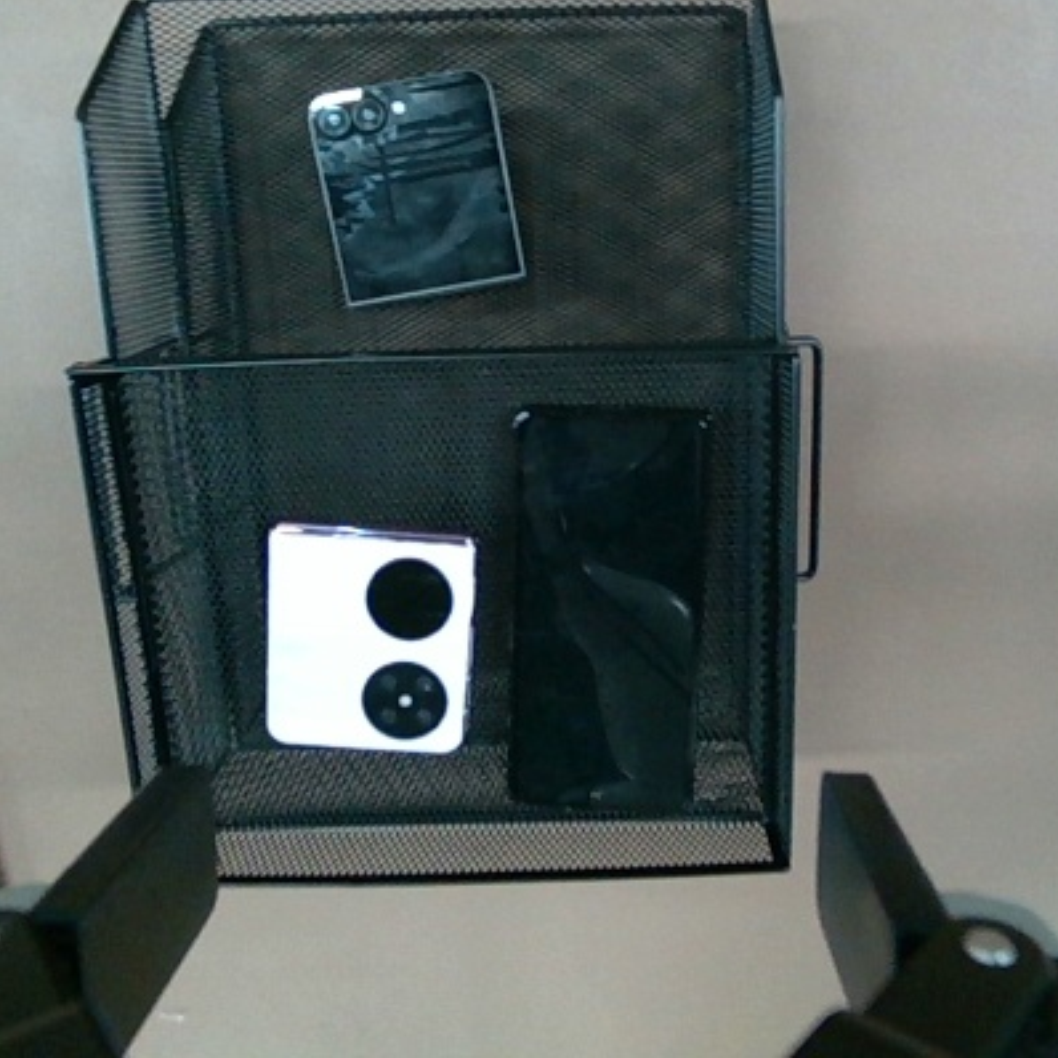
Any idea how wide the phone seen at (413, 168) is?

2.8 inches

